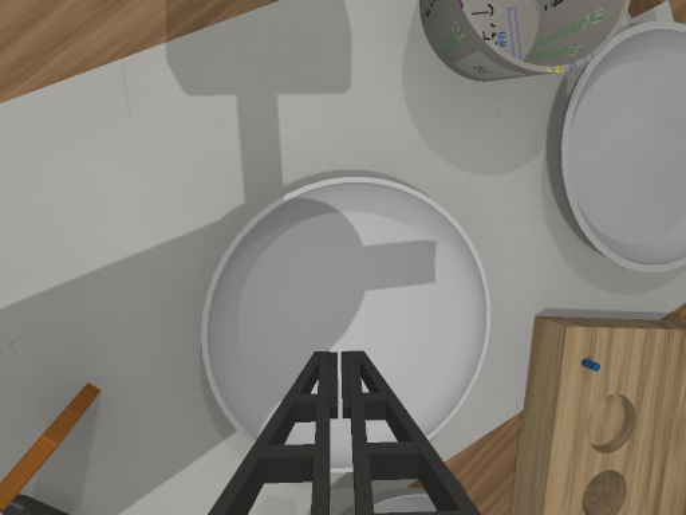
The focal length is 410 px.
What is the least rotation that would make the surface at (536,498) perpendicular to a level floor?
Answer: 0 degrees
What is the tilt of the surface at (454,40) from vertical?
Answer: 13 degrees
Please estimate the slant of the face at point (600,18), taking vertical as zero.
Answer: 13 degrees
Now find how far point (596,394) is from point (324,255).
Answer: 0.187 m
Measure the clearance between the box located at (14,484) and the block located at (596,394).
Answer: 0.249 m
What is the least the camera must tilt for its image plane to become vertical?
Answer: 74 degrees
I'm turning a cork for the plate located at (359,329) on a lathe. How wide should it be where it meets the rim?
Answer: 0.150 m
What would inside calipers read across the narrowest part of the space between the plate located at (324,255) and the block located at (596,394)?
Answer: 0.047 m
